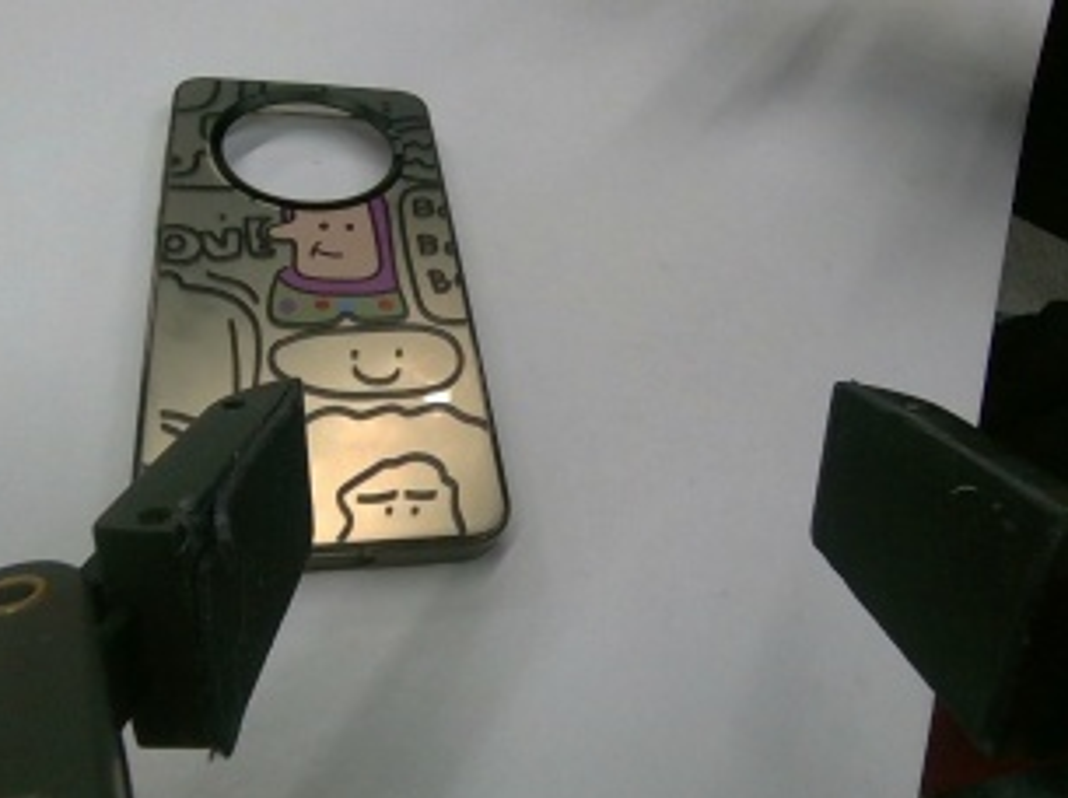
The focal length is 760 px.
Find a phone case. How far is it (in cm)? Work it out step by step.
Location: (271, 309)
Edges: (153, 314), (475, 336)
Size in pixels = sqrt((475 - 153)**2 + (336 - 314)**2) = 323 px
True size ~ 7.8 cm
Depth = focal length * true size / size in pixels = 760 * 7.8 / 323 = 18.4 cm
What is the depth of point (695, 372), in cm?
21.8
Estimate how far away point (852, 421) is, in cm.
9.4
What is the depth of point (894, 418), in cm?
8.7
